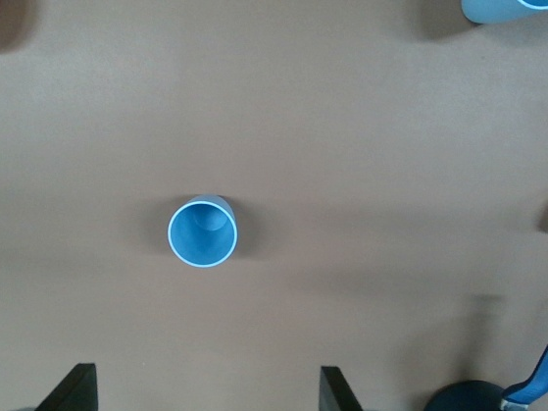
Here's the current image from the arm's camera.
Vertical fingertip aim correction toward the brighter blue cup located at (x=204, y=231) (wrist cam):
up
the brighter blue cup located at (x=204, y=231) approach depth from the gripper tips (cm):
37.0
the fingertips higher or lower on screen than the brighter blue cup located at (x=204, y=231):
lower
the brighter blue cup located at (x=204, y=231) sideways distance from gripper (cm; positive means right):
-3.1
